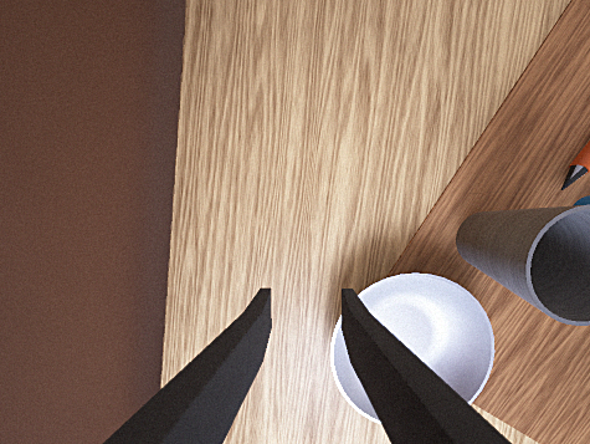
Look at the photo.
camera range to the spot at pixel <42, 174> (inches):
6.4
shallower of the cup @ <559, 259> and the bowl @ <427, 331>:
cup
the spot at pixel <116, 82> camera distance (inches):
8.3
